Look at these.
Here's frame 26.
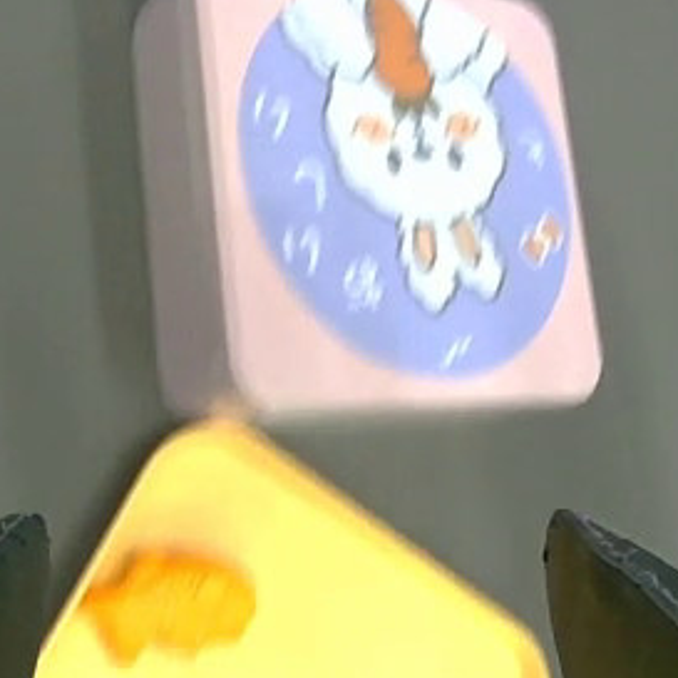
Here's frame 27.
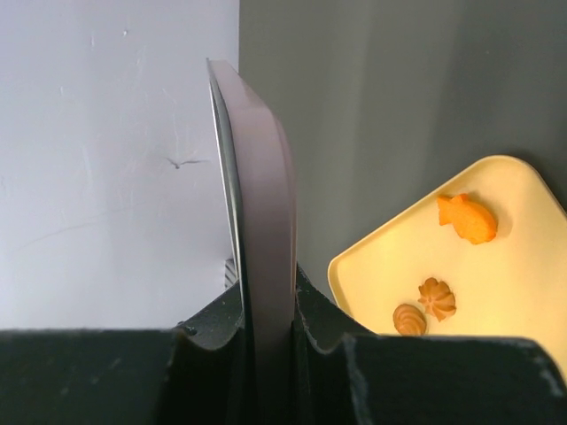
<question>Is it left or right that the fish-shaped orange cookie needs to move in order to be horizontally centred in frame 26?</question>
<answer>right</answer>
